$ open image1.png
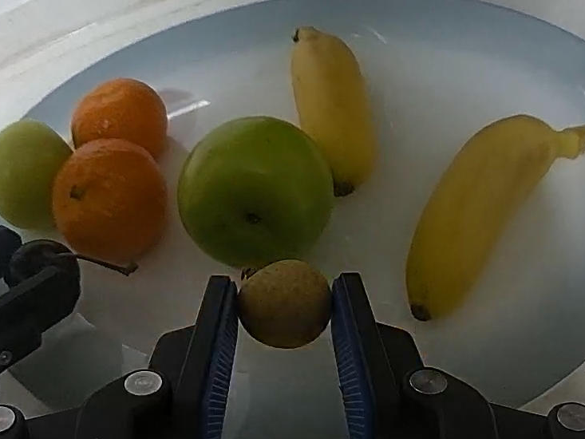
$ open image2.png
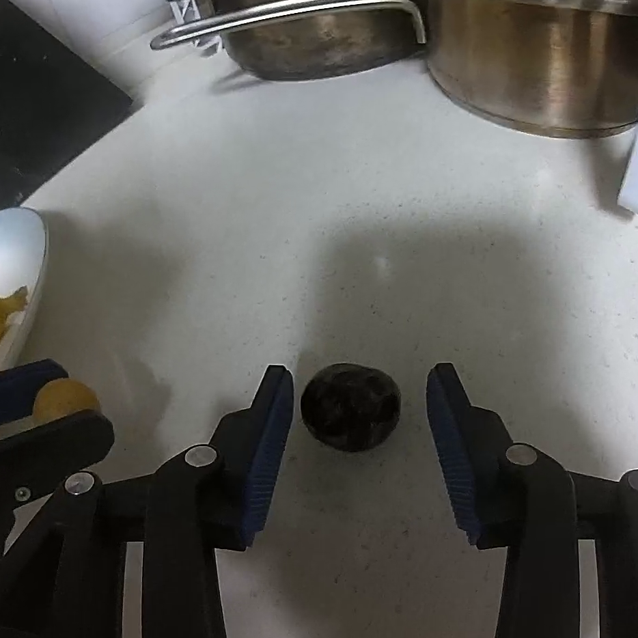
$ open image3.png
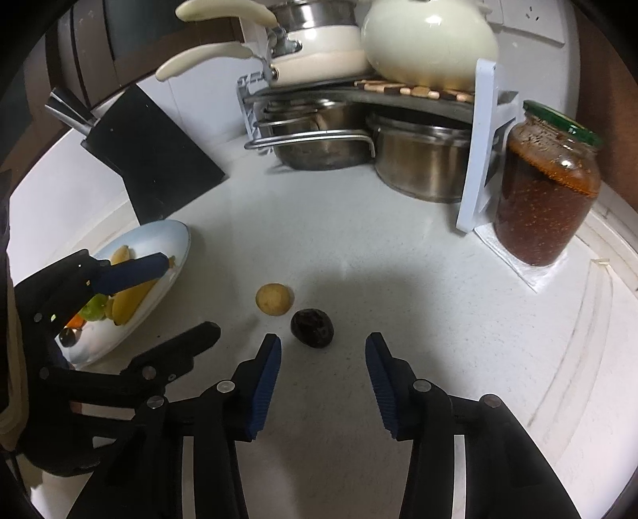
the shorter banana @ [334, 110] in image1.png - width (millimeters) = 30
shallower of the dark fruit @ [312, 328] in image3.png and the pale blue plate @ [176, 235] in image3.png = dark fruit
